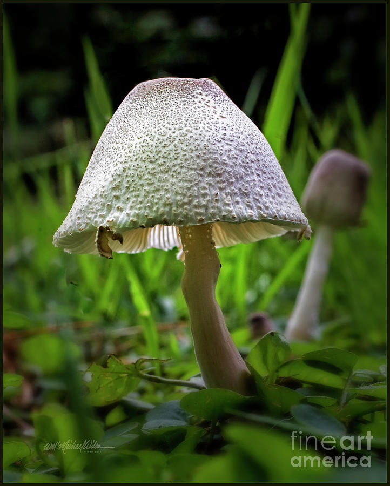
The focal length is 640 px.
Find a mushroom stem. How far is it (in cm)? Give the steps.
Position in the image: (209, 313)
Edges: (189, 227), (227, 387)
Size in the image = √((227 - 189)² + (387 - 227)²) = 164 px
Real size ≈ 5.0 cm
Distance from the camera = focal length · real size / size in the image = 640 · 5.0 / 164 = 19.5 cm
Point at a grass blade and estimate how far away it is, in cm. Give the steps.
Position in the image: (286, 83)
Edges: (276, 156), (303, 3)
Size in the image = √((303 - 276)² + (156 - 3)²) = 155 px
Real size ≈ 6.7 cm
Distance from the camera = focal length · real size / size in the image = 640 · 6.7 / 155 = 27.7 cm
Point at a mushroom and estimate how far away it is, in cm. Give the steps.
Position in the image: (183, 198)
Edges: (153, 80), (235, 391)
Size in the image = √((235 - 153)² + (391 - 80)²) = 322 px
Real size ≈ 9.2 cm
Distance from the camera = focal length · real size / size in the image = 640 · 9.2 / 322 = 18.3 cm
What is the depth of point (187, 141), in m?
0.178
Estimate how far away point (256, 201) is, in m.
0.178
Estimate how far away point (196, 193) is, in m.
0.172
